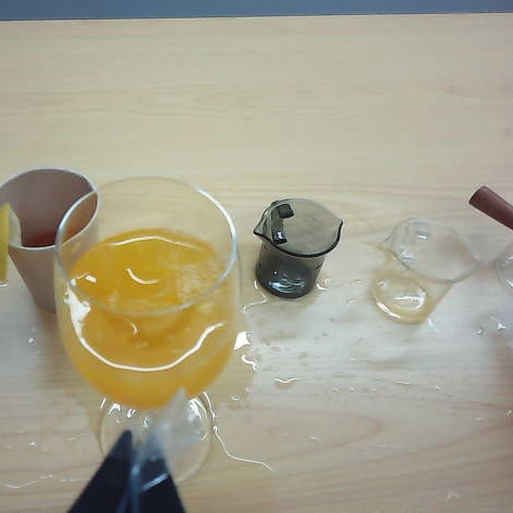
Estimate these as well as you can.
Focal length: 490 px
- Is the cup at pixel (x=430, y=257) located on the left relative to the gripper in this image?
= Nope.
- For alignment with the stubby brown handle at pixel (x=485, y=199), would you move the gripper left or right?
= right
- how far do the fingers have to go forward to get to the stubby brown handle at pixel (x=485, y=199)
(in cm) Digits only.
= 32.5
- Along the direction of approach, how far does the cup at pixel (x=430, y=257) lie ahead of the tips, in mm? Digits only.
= 312
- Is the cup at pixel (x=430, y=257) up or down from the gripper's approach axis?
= down
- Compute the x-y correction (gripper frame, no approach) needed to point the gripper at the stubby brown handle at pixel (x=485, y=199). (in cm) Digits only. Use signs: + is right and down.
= (25.9, 8.2)
